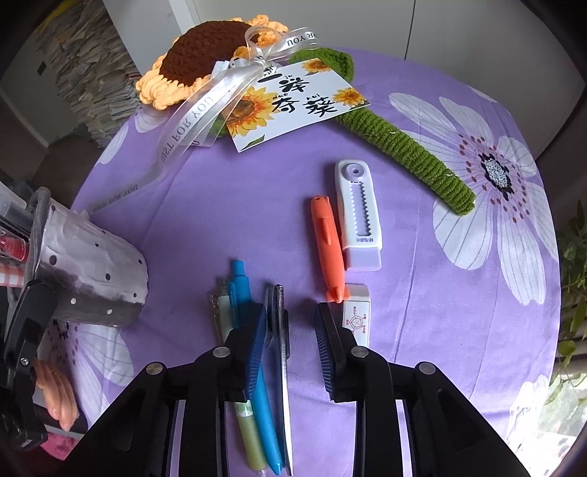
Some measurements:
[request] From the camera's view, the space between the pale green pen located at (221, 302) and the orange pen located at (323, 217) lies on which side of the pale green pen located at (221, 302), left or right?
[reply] right
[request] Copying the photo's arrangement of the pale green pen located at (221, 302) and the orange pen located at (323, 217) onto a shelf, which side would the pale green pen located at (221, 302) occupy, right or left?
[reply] left
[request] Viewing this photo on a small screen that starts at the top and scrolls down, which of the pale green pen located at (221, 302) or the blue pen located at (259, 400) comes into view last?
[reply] the blue pen
